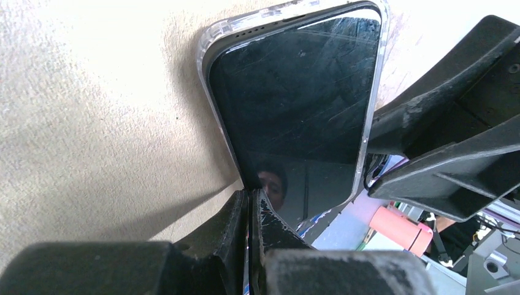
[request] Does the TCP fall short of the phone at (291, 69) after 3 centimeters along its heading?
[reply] no
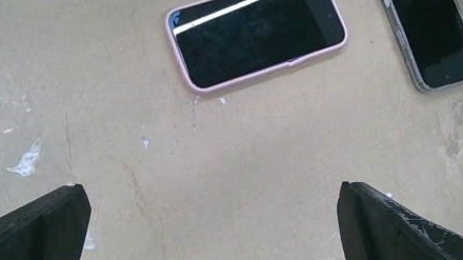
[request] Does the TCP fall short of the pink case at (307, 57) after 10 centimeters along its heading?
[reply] yes
